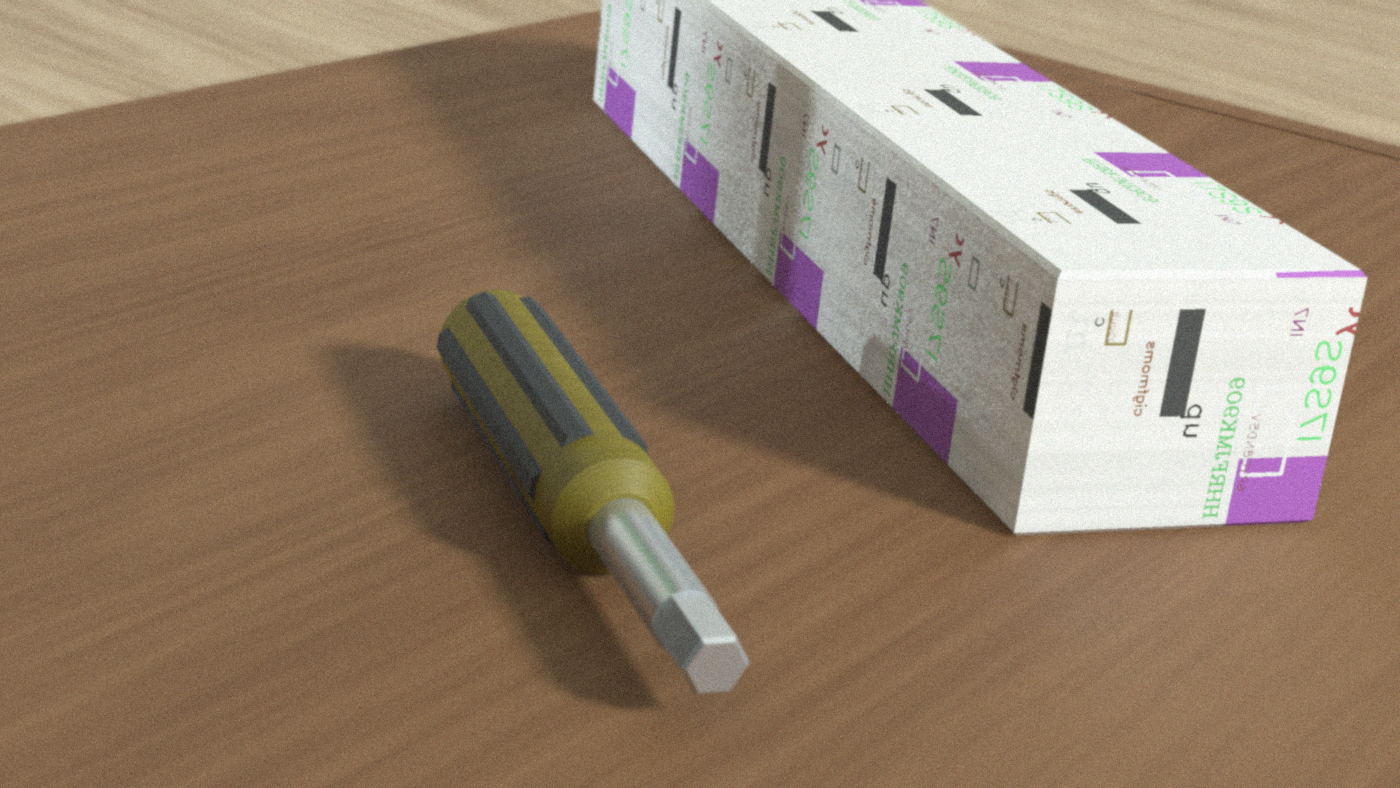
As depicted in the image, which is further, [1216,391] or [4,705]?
[1216,391]

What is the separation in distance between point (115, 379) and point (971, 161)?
121mm

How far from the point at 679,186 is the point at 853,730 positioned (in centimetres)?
18.9

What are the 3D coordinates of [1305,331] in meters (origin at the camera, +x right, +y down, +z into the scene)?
(0.077, -0.008, 0.297)

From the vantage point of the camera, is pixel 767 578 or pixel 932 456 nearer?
pixel 767 578

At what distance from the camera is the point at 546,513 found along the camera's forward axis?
0.883 feet

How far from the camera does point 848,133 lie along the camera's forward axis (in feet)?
1.129

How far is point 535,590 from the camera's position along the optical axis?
26.8 cm

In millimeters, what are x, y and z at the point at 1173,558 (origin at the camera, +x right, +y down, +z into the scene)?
(60, 21, 295)

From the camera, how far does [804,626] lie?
0.876ft

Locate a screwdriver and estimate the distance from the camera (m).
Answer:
(583, 474), 0.266 m

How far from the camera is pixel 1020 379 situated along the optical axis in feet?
0.961

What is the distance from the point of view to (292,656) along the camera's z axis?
0.813 ft

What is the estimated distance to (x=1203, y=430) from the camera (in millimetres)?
298

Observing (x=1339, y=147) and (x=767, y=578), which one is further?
(x=1339, y=147)

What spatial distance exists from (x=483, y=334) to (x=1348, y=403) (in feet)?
0.449

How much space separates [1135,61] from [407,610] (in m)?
1.372

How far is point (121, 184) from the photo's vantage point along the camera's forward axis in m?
0.390
